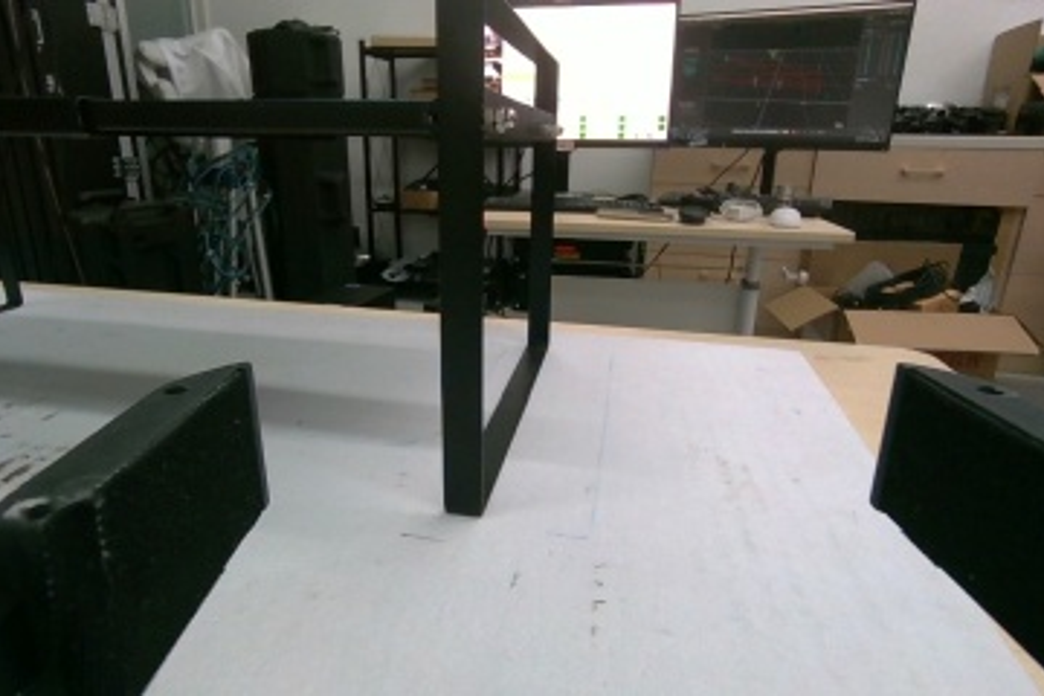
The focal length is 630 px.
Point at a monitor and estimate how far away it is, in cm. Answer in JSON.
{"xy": [784, 73], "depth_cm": 149.9}
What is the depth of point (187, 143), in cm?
248.7
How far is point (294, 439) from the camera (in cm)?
29.3
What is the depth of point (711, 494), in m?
0.254
